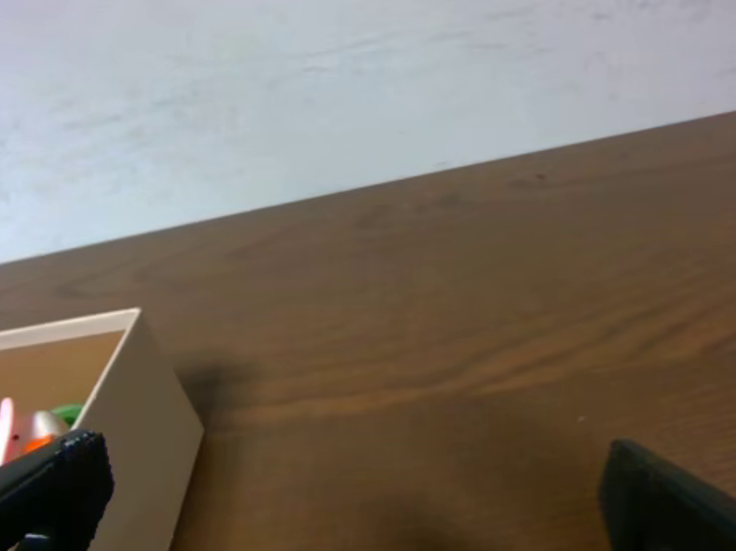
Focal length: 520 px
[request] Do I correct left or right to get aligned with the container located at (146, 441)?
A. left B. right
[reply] A
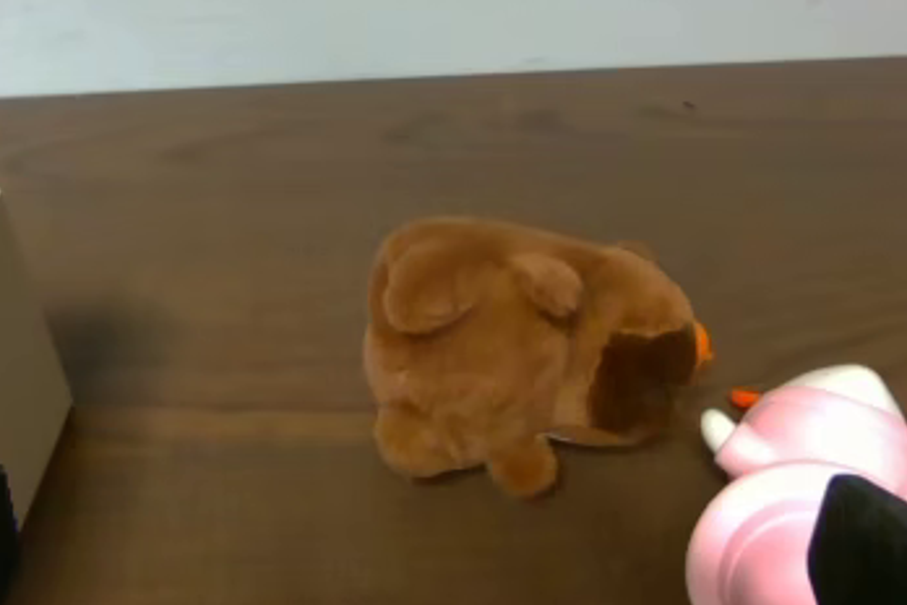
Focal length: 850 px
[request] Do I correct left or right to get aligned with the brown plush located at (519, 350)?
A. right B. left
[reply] A
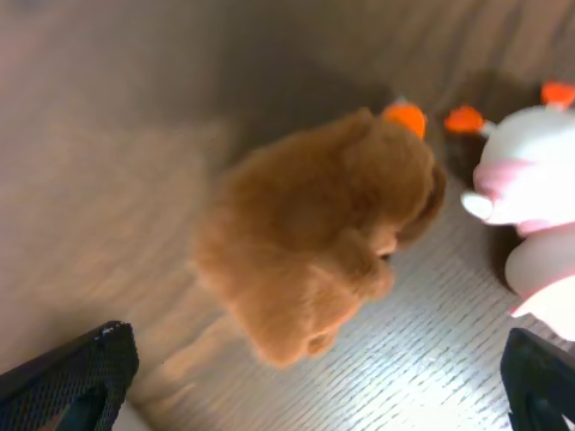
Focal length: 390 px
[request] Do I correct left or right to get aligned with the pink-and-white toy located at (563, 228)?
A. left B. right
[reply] B
